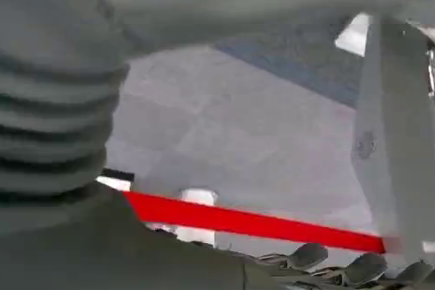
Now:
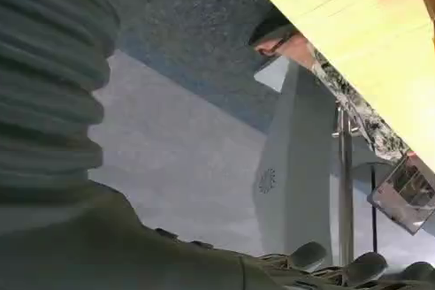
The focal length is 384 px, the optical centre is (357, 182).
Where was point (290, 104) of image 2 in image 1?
[377, 63]
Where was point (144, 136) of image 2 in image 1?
[241, 131]
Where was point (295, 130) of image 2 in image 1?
[387, 86]
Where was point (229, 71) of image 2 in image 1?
[309, 43]
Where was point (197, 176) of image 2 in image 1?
[296, 165]
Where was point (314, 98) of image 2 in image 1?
[401, 50]
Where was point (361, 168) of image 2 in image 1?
out of view
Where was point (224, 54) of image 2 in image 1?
[301, 25]
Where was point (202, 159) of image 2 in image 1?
[298, 146]
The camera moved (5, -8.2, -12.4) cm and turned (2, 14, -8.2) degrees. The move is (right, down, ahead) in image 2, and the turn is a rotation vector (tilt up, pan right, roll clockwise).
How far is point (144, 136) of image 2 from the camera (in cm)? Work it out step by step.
Same point in image 1: (241, 131)
Lens distortion: small
Without the rotation = (241, 131) rotated by (-2, -14, 8.2) degrees = (138, 115)
Shift in y = 115 − 136 = -21 px
Pixels from centre = 115 − 182 = -67 px
Depth = (focal length × move down − pixels from centre × move ahead) / shift = (384 × (-8.2) − (-67) × (-12.4)) / (-21) = (-3148.8 − 830.8) / (-21) = -3979.6 / (-21) = 189.5 cm
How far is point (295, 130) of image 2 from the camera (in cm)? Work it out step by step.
Same point in image 1: (387, 86)
Lens distortion: small
Without the rotation = (387, 86) rotated by (-2, -14, 8.2) degrees = (306, 98)
Shift in y = 98 − 130 = -32 px
Pixels from centre = 98 − 182 = -84 px
Depth = (focal length × move down − pixels from centre × move ahead) / shift = (384 × (-8.2) − (-84) × (-12.4)) / (-32) = (-3148.8 − 1041.6) / (-32) = -4190.4 / (-32) = 130.9 cm
